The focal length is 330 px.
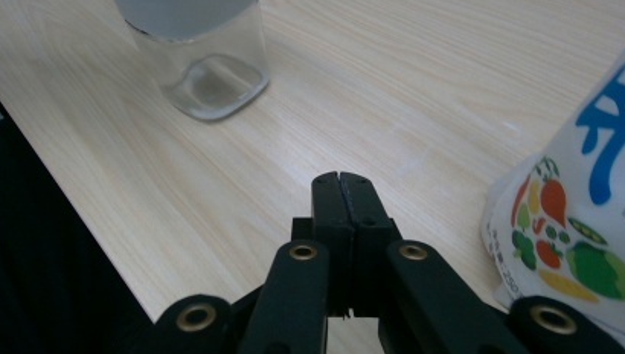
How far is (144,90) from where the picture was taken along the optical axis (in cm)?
25.7

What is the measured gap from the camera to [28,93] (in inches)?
10.18

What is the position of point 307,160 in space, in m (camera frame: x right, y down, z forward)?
(-0.003, -0.010, 0.216)

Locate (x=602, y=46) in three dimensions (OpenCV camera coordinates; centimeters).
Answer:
(24.6, -11.0, 28.1)

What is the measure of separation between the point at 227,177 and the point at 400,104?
134 millimetres

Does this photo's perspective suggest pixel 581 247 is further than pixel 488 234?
No

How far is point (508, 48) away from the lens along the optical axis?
28.1cm

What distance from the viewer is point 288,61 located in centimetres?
27.5

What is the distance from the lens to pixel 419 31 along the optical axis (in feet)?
0.975

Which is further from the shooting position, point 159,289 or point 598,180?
point 159,289

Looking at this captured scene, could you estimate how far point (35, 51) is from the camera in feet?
0.953

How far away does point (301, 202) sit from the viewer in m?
0.199

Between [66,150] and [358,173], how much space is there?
0.655 feet

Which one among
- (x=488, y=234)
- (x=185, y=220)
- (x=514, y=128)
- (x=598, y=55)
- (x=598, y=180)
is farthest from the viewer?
(x=598, y=55)

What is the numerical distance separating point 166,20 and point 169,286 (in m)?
0.138

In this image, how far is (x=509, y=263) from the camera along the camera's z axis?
0.143 metres

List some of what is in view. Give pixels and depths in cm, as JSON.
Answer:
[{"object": "container", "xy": [209, 70], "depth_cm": 20.6}, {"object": "pouch", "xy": [573, 225], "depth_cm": 10.5}]

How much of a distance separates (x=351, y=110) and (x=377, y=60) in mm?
63
